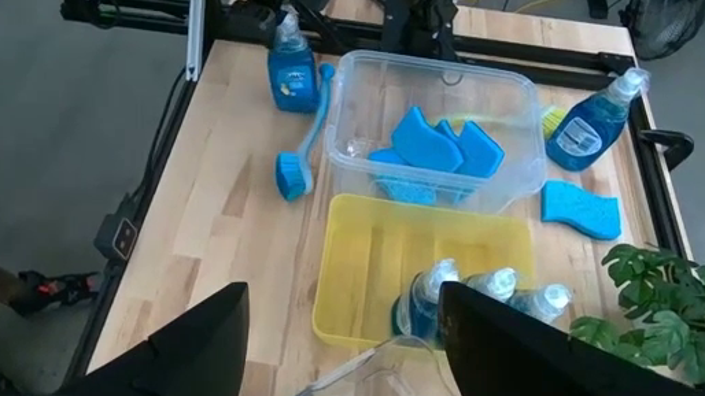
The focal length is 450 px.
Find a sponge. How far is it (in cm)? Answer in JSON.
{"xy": [572, 207], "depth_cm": 63.1}
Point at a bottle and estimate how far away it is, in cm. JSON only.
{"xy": [589, 130], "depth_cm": 61.8}
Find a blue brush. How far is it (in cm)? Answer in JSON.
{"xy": [292, 161], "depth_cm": 63.3}
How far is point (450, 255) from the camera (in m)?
0.605
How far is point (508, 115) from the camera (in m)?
0.608
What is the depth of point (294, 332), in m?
0.550
